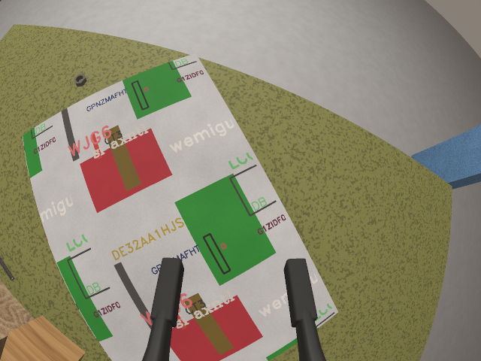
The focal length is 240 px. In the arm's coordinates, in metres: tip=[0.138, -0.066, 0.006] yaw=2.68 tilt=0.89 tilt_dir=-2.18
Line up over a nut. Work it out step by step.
Nut: pixel (79, 78)
Spot straight below the gripper: (230, 263)
Gap right in the image: about -0.126 m
Gap up in the image: about 0.133 m
Image right, in the arm's axes = (cos(yaw), sin(yaw)) = (cos(2.68), sin(2.68)) = (-0.895, 0.445)
Image up, in the arm's axes = (-sin(yaw), cos(yaw)) = (-0.445, -0.895)
Move = gap right * image right + gap up * image up = -0.126 * (-0.895, 0.445) + 0.133 * (-0.445, -0.895) = (0.054, -0.175) m
Target = tip + move = (0.138, -0.066) + (0.054, -0.175) = (0.192, -0.241) m
Length of the move = sqrt(0.054^2 + (-0.175)^2) = 0.183 m
Already lined up (within 0.02 m)? 0.183 >= 0.02, so no
